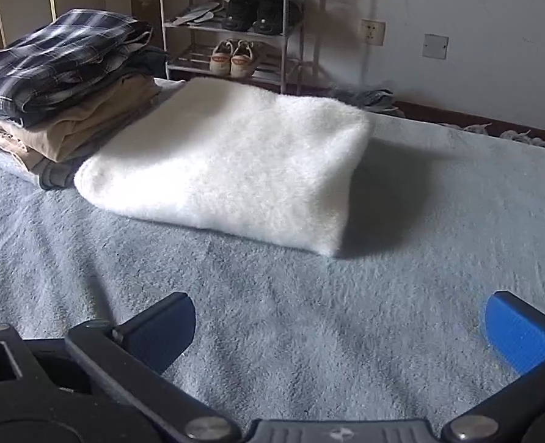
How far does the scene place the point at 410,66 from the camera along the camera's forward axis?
153.7 centimetres

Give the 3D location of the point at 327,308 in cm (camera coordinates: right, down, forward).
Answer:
(4.8, 7.9, 40.2)

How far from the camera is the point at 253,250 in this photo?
1.502 feet

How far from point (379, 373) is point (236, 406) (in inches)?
4.69

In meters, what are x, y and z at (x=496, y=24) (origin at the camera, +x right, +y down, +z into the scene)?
(0.768, -0.686, 1.331)

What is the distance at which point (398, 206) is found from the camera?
50.7cm

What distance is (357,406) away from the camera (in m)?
0.332

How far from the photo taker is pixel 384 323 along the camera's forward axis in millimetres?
390

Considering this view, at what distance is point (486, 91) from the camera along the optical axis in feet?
4.940

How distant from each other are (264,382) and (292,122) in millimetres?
307

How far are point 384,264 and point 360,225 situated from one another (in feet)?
0.198

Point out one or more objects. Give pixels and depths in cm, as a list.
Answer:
- shoe rack (254, 35): 138.9 cm
- folded white fluffy garment (236, 160): 46.8 cm
- grey-blue bed (499, 209): 50.1 cm

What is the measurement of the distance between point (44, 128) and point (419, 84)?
1.422 metres

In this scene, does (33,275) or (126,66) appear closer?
(33,275)

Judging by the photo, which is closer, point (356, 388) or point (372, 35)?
point (356, 388)

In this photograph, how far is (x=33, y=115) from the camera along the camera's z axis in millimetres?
476

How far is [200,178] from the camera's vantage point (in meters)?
0.449

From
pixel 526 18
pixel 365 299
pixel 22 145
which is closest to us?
pixel 365 299
